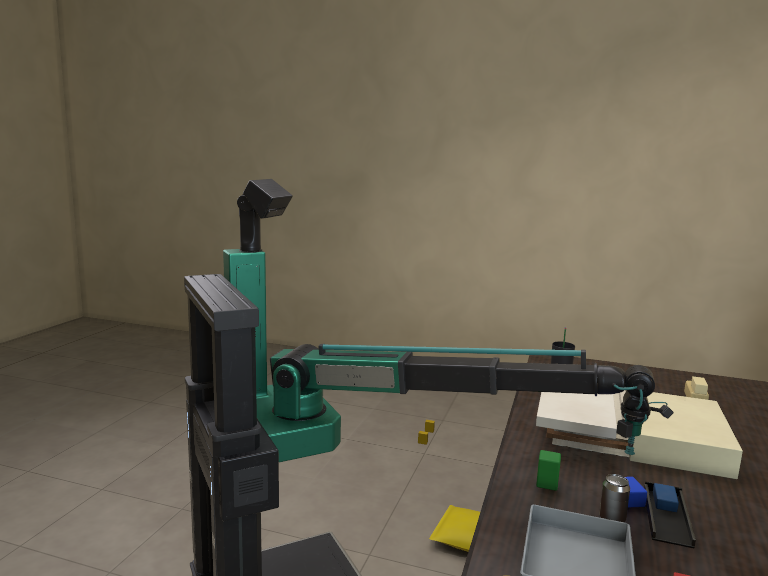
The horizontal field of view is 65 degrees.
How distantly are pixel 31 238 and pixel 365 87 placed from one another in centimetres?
305.2

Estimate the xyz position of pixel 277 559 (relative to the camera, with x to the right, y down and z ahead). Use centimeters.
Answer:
(-36.2, 92.3, 205.9)

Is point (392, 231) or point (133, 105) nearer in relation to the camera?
point (392, 231)

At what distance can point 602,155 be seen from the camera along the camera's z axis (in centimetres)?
396.7

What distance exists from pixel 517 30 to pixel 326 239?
2.00 metres

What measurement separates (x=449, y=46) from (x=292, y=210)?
66.09 inches

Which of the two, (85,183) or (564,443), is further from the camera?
(85,183)

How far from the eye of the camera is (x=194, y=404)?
1.81 m

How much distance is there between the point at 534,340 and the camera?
4.36 metres

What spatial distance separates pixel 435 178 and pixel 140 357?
2.61 m

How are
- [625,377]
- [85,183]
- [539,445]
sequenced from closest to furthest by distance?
[625,377]
[539,445]
[85,183]

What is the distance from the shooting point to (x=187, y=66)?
15.662 feet

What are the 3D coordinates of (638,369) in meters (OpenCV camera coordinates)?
(0.622, 0.199, 1.480)

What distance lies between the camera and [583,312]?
4212mm

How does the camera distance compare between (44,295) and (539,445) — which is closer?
(539,445)

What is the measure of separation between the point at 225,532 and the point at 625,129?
11.362 ft

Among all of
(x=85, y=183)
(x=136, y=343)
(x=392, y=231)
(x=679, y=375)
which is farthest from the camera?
(x=85, y=183)

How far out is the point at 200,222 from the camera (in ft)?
16.51

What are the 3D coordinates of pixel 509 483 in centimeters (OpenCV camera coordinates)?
(33.6, 52.4, 162.3)

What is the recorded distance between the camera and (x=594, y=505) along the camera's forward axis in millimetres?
1535

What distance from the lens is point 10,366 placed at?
4.37 m

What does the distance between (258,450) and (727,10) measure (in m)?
3.74

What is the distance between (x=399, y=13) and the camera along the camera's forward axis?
13.726 ft
